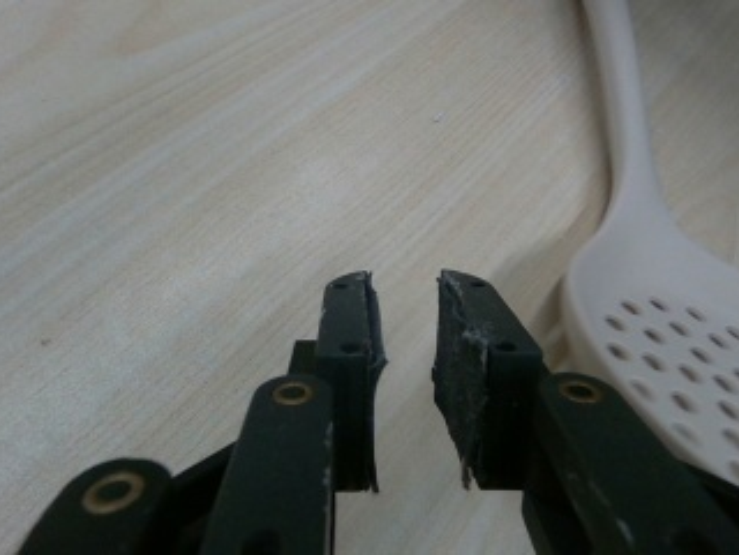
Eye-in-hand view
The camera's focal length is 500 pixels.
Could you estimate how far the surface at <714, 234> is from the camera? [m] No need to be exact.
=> 0.19 m
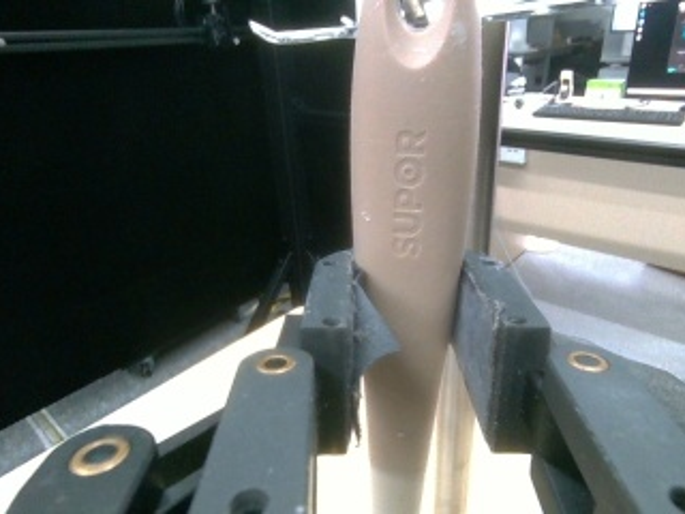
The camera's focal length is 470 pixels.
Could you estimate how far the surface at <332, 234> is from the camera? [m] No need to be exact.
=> 1.71 m
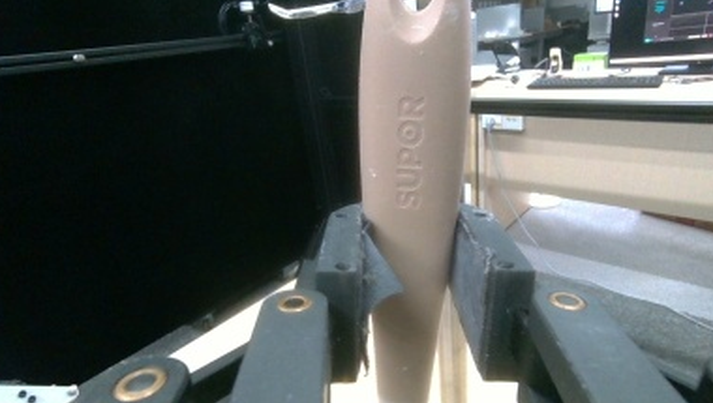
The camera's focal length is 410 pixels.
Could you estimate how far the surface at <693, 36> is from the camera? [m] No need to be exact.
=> 1.35 m
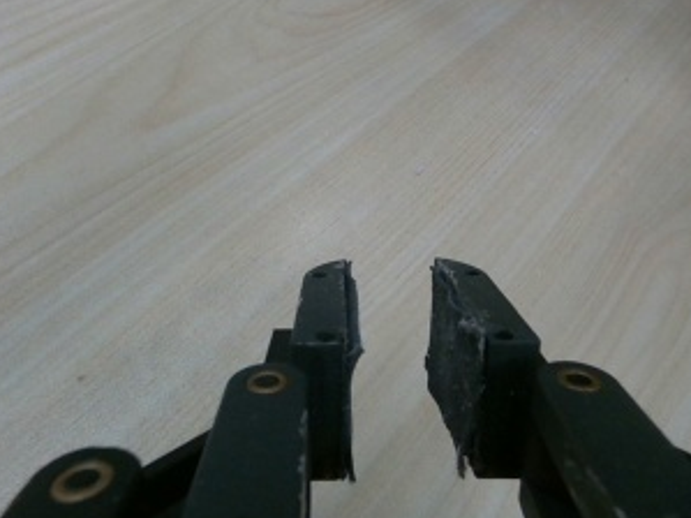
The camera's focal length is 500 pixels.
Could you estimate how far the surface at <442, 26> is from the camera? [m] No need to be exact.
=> 0.24 m
